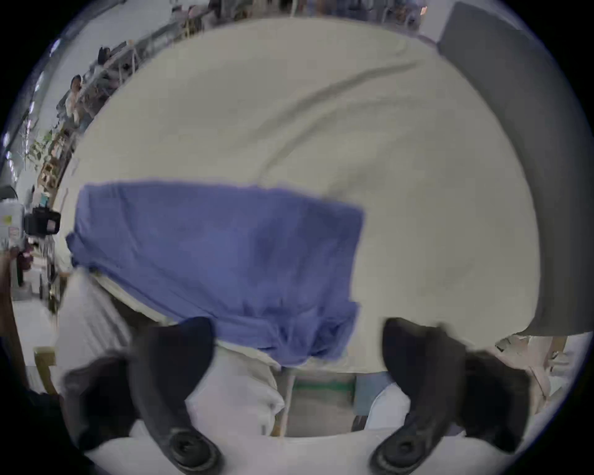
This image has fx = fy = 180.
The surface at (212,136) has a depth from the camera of 23.4 cm.
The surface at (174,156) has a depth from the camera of 24.0 cm.
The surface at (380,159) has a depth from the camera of 21.2 cm.
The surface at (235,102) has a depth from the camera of 23.1 cm.
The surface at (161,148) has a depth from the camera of 23.8 cm.
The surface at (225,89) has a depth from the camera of 24.1 cm.
